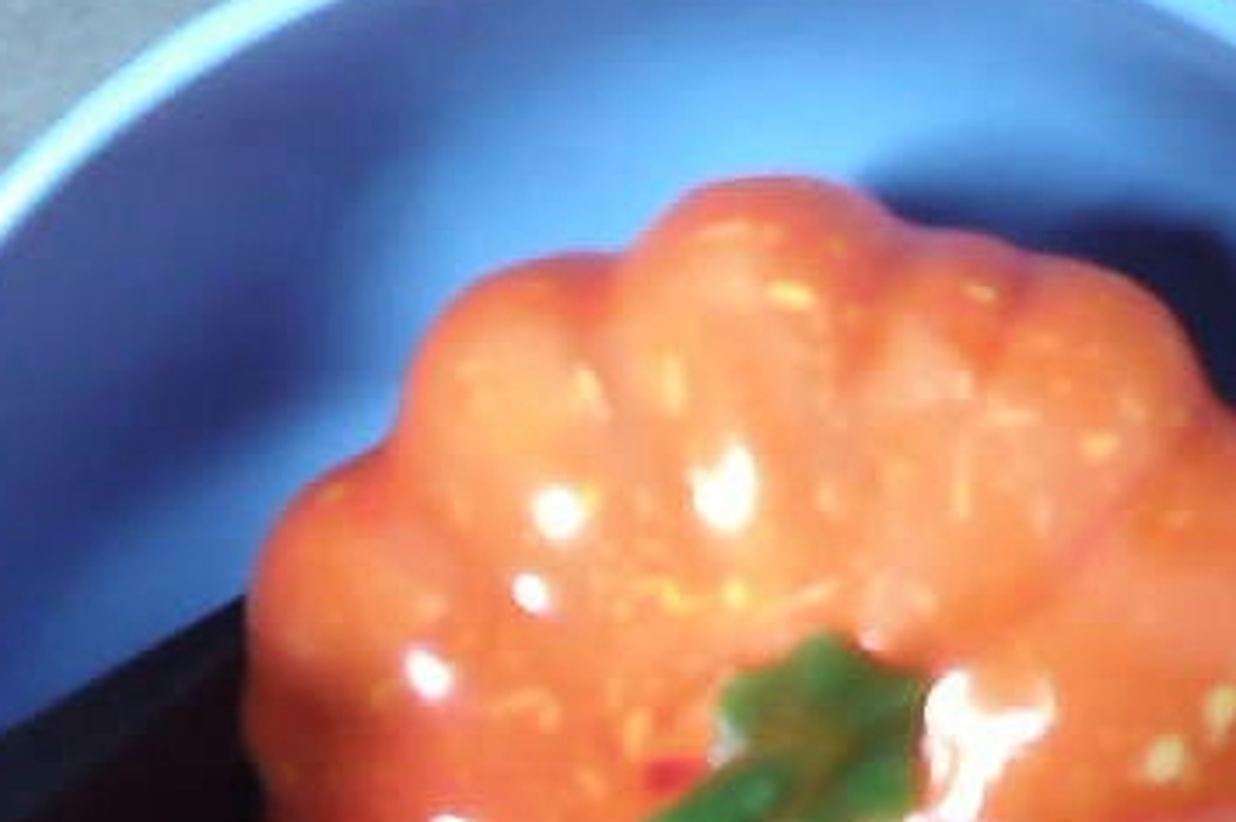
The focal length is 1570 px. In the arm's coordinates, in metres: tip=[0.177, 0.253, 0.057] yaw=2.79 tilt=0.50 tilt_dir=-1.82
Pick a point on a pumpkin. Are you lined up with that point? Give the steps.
Pumpkin: pixel (824, 736)
Spot straight below the gripper: (832, 632)
Offset right in the picture: about 0.001 m
Offset up in the picture: about -0.002 m
Picture right, in the arm's axes = (cos(yaw), sin(yaw)) = (cos(2.79), sin(2.79)) = (-0.939, 0.344)
Picture up, in the arm's axes = (-sin(yaw), cos(yaw)) = (-0.344, -0.939)
Move = offset right * picture right + offset up * picture up = 0.001 * (-0.939, 0.344) + (-0.002) * (-0.344, -0.939) = (0.000, 0.002) m
Goal = tip + move = (0.177, 0.253) + (0.000, 0.002) = (0.177, 0.255) m
Length of the move = sqrt(0.000^2 + 0.002^2) = 0.002 m
Lined up (within 0.02 m)? 0.002 < 0.02, so yes
